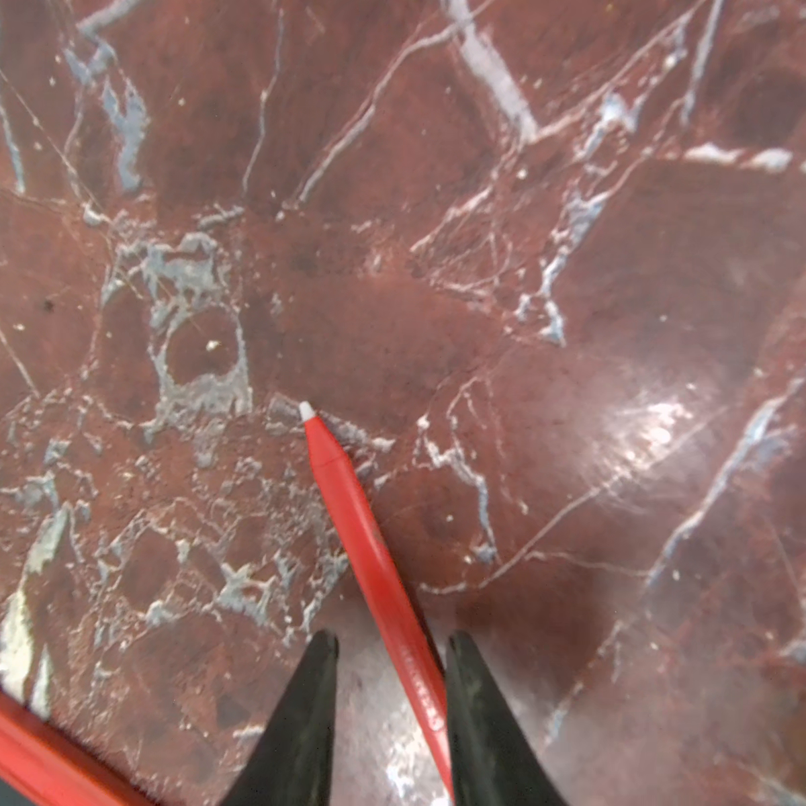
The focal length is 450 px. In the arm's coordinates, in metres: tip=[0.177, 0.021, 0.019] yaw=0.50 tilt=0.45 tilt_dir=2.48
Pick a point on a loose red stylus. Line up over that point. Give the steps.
Loose red stylus: pixel (354, 501)
Going straight down, the gripper lands at: (398, 629)
Gap right in the picture ≈ -0.011 m
Gap up in the picture ≈ 0.028 m
Picture right, in the arm's axes = (cos(yaw), sin(yaw)) = (cos(0.50), sin(0.50)) = (0.878, 0.479)
Picture up, in the arm's axes = (-sin(yaw), cos(yaw)) = (-0.479, 0.878)
Move = gap right · picture right + gap up · picture up = -0.011 · (0.878, 0.479) + 0.028 · (-0.479, 0.878) = (-0.023, 0.019) m
Goal = tip + move = (0.177, 0.021) + (-0.023, 0.019) = (0.154, 0.040) m
Length of the move = √((-0.023)² + 0.019²) = 0.030 m
Lined up to begin with (within 0.02 m)? 0.030 ≥ 0.02, so no
